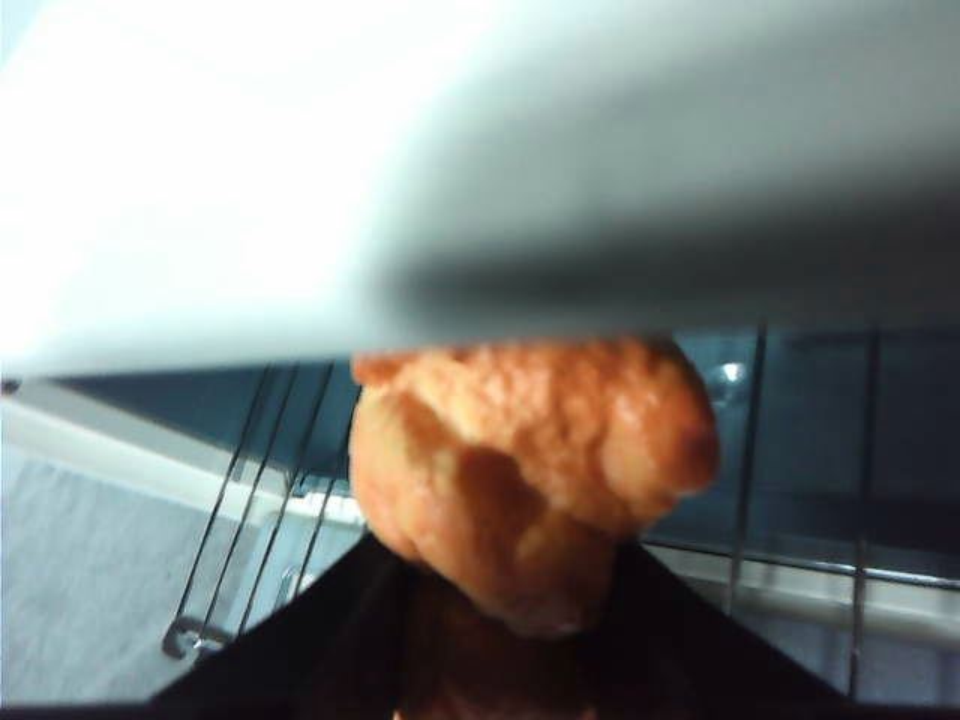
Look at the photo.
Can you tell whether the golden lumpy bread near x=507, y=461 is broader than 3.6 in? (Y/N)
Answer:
N
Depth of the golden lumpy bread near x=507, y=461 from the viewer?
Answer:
0.082 m
